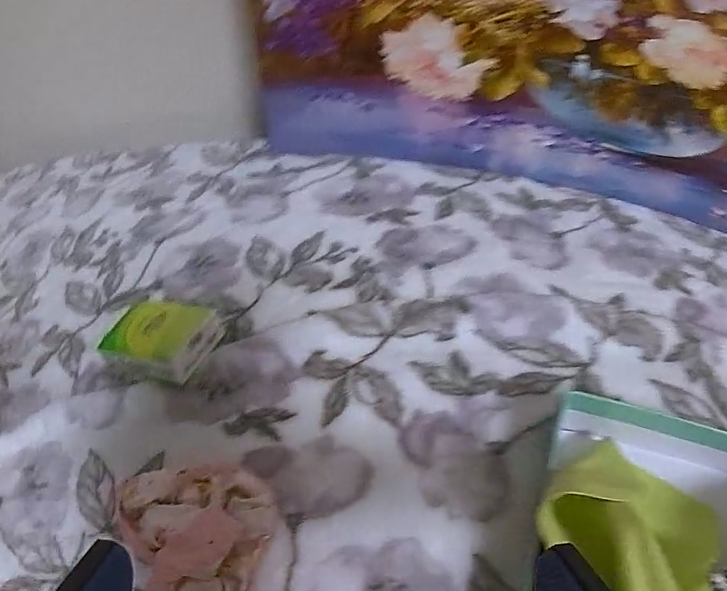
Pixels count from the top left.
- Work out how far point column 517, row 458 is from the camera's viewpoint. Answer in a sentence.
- It's 8.7 inches away.
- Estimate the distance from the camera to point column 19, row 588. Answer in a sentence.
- Its depth is about 6.9 inches.
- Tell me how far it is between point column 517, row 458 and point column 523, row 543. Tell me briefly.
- About 1.7 inches, straight-line.
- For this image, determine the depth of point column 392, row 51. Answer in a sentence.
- I'd estimate 14.3 inches.
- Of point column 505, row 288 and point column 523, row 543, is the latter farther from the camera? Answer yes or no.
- No.
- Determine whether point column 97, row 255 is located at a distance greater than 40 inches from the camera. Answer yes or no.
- No.
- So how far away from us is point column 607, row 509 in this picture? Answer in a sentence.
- The camera is 5.9 inches from point column 607, row 509.
